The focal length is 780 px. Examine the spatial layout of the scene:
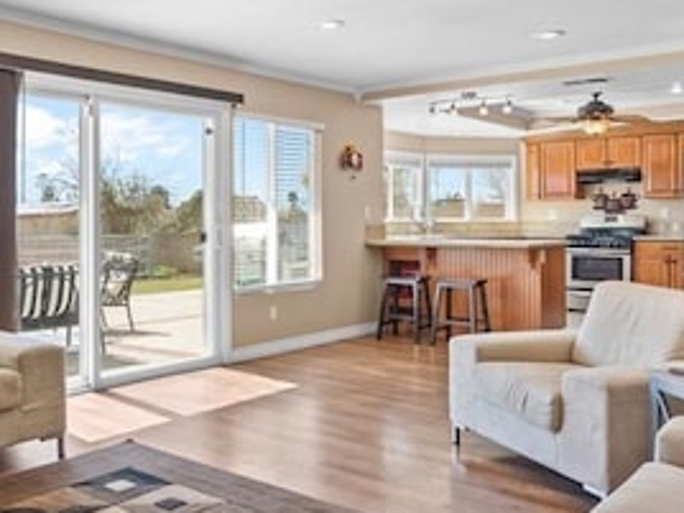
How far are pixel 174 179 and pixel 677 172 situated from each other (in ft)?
20.3

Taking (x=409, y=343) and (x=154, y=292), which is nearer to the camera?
(x=154, y=292)

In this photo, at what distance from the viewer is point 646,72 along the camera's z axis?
20.1ft

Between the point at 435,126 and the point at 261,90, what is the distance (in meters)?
3.79

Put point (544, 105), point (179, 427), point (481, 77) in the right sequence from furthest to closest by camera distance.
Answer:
point (544, 105) → point (481, 77) → point (179, 427)

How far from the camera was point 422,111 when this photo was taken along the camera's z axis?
27.9 ft

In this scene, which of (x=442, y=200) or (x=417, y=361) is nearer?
(x=417, y=361)

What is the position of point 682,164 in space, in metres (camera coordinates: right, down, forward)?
(3.78, -1.06, 9.28)

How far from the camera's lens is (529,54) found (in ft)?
20.1

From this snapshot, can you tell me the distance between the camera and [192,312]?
5958 millimetres

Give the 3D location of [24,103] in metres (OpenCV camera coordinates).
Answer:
(-2.00, -0.96, 4.61)

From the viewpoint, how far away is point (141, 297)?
5490 mm

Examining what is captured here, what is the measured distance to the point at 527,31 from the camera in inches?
211

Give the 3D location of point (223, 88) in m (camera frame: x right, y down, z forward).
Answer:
(-0.96, -1.35, 6.03)

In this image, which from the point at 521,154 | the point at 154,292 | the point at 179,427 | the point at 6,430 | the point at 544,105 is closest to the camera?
the point at 6,430

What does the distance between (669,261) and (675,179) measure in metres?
1.26

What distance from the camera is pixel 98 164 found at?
198 inches

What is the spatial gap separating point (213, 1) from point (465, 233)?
687cm

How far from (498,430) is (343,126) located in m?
4.19

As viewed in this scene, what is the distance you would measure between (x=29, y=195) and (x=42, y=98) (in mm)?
628

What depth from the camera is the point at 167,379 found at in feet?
18.1

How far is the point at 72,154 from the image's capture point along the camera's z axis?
4.91 m

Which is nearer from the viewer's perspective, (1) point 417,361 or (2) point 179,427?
(2) point 179,427
